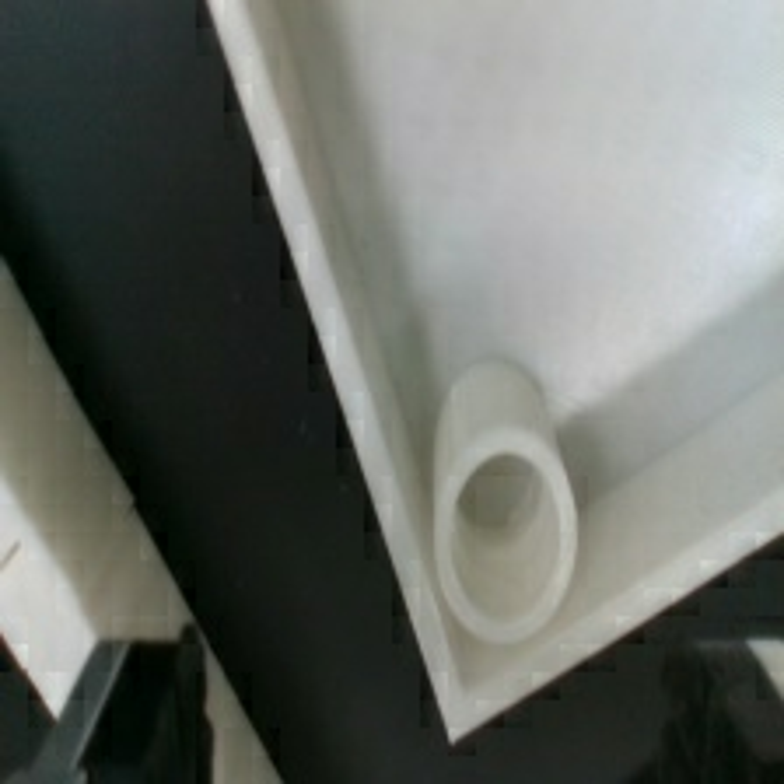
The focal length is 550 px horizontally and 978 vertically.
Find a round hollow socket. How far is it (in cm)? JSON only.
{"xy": [509, 533], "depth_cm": 14.9}
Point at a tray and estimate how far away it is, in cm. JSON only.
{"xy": [526, 211], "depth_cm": 13.7}
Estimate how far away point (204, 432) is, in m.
0.155
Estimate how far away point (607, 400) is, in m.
0.146
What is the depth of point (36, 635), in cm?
13.9
